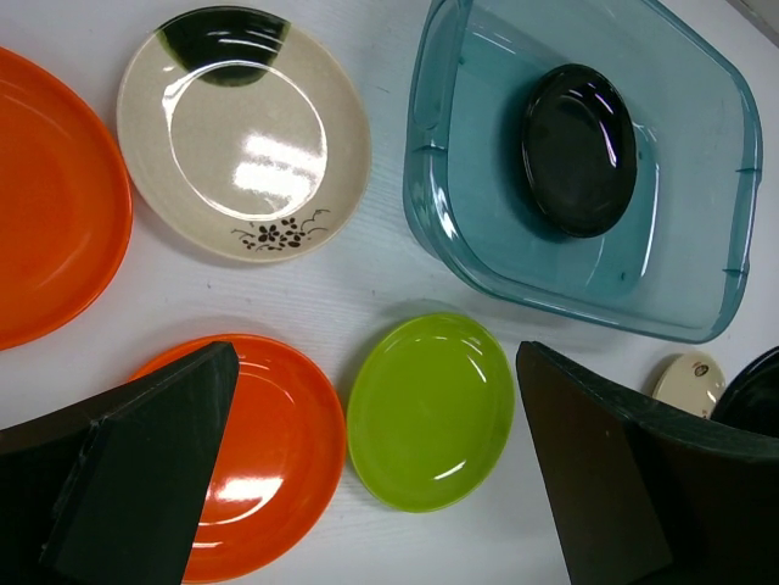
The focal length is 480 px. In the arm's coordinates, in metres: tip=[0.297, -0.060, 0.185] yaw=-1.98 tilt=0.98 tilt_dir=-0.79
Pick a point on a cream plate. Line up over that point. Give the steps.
Cream plate: at (245, 134)
Spot straight below the gripper: (252, 324)
Offset right in the image ≈ -0.005 m
Offset up in the image ≈ 0.118 m
Image right, in the arm's axes = (cos(yaw), sin(yaw)) = (cos(-1.98), sin(-1.98)) = (-0.398, -0.917)
Image up, in the arm's axes = (-sin(yaw), cos(yaw)) = (0.917, -0.398)
Move = offset right × image right + offset up × image up = -0.005 × (-0.398, -0.917) + 0.118 × (0.917, -0.398) = (0.110, -0.042) m
Goal = tip + move = (0.297, -0.060) + (0.110, -0.042) = (0.407, -0.102) m
Length of the move = √(0.110² + (-0.042)²) = 0.118 m
Lined up already (within 0.02 m)? 0.118 ≥ 0.02, so no
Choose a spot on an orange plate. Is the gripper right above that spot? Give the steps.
Orange plate: at (280, 462)
Spot straight below the gripper: (252, 324)
Offset right in the image ≈ 0.017 m
Offset up in the image ≈ -0.093 m
Image right, in the arm's axes = (cos(yaw), sin(yaw)) = (cos(-1.98), sin(-1.98)) = (-0.398, -0.917)
Image up, in the arm's axes = (-sin(yaw), cos(yaw)) = (0.917, -0.398)
Move = offset right × image right + offset up × image up = 0.017 × (-0.398, -0.917) + (-0.093) × (0.917, -0.398) = (-0.092, 0.021) m
Goal = tip + move = (0.297, -0.060) + (-0.092, 0.021) = (0.205, -0.039) m
Length of the move = √((-0.092)² + 0.021²) = 0.094 m
Lined up (within 0.02 m)? 0.094 ≥ 0.02, so no
